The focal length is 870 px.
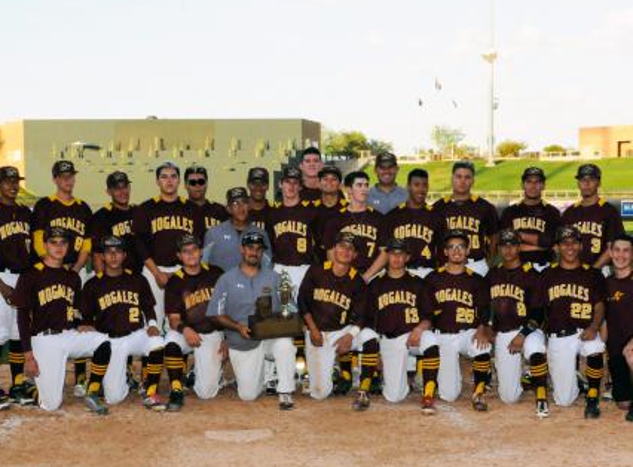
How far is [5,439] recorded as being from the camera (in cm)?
628

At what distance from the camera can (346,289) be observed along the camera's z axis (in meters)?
7.65

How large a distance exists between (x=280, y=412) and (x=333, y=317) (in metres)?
1.01

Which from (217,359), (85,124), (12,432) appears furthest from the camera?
(85,124)

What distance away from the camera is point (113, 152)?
5759 centimetres

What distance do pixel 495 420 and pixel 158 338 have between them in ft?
9.56

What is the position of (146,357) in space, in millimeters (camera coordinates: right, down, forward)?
(-1482, 1081, 7512)

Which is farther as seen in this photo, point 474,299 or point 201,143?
point 201,143

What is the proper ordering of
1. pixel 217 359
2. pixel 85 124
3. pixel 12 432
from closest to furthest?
pixel 12 432
pixel 217 359
pixel 85 124

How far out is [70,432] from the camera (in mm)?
6466

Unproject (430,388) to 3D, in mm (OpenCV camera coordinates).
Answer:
(941, 1285, 7125)

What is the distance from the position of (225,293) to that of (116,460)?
7.05 feet

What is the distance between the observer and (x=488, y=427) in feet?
21.4

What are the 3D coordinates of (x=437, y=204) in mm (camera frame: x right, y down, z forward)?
(1157, -276, 8286)

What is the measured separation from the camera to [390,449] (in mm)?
5935

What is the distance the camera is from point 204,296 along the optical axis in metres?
7.74

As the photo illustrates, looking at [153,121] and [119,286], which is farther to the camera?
[153,121]

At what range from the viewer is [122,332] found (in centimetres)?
747

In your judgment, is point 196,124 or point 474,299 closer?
point 474,299

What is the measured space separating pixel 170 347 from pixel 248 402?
84 centimetres

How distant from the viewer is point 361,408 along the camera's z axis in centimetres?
712

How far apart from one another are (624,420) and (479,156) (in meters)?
68.8

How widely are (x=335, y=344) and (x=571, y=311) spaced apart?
6.64 feet
